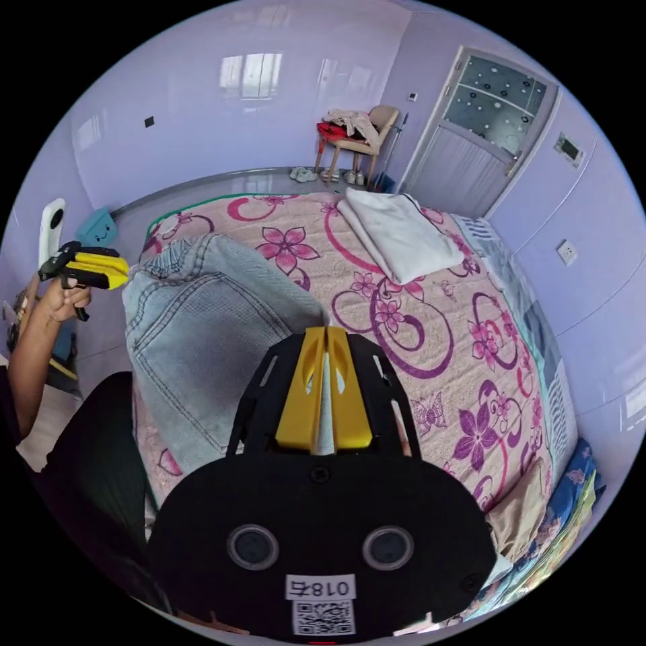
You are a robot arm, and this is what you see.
Question: I need to know: is the spot at pixel (324,493) nearer the camera than the spot at pixel (289,172) is?
Answer: yes

Question: Which is more close to camera, the spot at pixel (315,172) or the spot at pixel (366,241)?
Answer: spot at pixel (366,241)

Question: Is the spot at pixel (390,189) further away from the camera than the spot at pixel (365,206)?
Answer: yes

